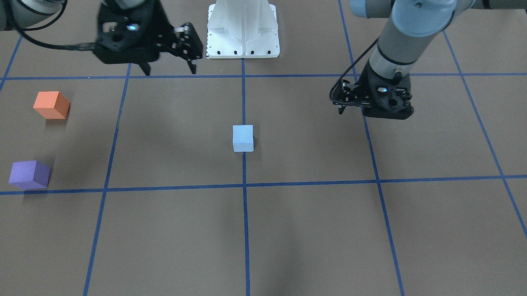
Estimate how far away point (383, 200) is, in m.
0.840
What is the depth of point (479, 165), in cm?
89.4
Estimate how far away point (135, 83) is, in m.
0.964
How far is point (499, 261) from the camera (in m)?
0.781
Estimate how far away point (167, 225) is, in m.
0.780
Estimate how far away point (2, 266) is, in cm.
72.0
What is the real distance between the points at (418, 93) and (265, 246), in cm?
75.2
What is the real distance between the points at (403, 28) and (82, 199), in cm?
87.0
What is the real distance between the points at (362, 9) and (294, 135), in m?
0.427
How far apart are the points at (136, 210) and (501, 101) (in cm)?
126.8
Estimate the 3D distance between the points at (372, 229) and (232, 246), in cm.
39.4
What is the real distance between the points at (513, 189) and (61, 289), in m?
1.296
